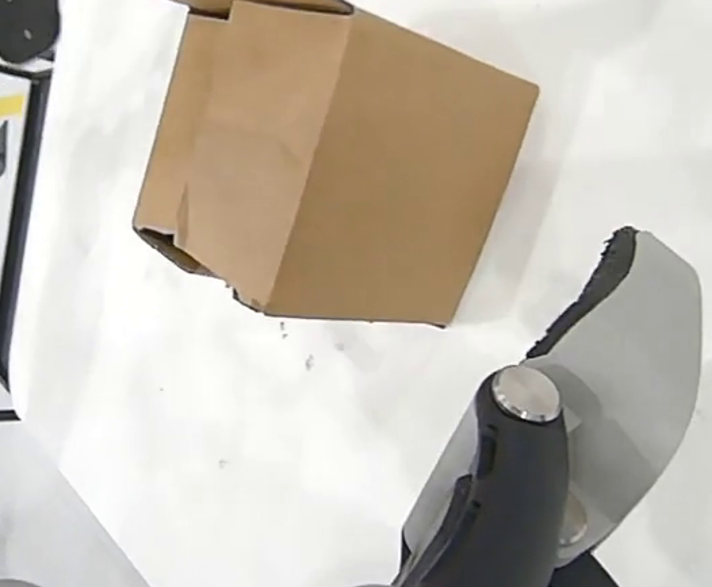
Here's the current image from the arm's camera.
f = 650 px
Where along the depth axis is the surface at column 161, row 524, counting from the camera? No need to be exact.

Maybe 34 cm.

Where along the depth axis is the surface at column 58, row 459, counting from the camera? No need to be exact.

Maybe 45 cm.

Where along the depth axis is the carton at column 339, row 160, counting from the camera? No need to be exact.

Maybe 16 cm.

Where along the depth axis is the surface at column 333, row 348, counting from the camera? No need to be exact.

Maybe 26 cm.

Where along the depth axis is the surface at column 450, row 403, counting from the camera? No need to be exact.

Maybe 22 cm.

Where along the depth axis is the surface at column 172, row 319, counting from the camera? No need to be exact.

Maybe 35 cm.

